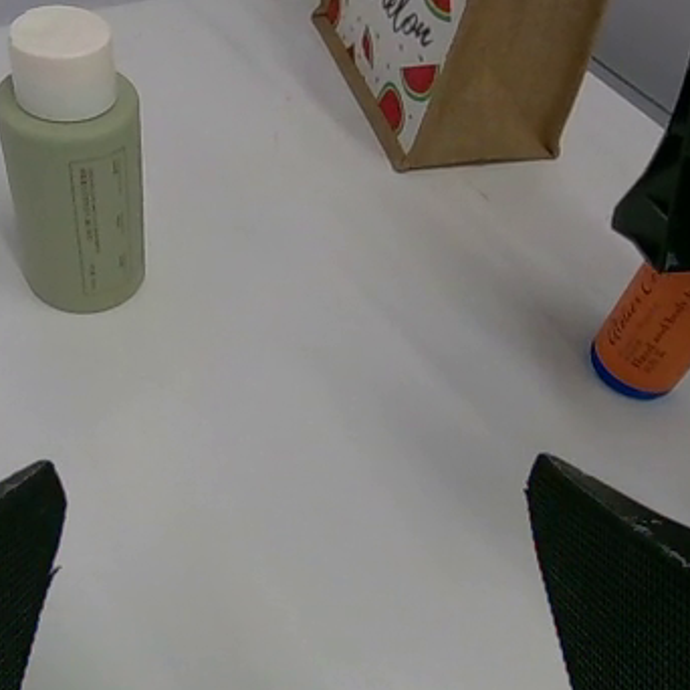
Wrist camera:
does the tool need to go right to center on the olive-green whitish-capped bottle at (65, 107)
nope
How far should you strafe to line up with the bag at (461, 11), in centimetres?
right by 10.0 centimetres
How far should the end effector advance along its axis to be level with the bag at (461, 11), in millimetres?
403 millimetres
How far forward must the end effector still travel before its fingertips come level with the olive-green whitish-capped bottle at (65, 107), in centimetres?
23.4 centimetres
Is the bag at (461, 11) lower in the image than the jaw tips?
nope
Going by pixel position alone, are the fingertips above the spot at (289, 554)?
yep
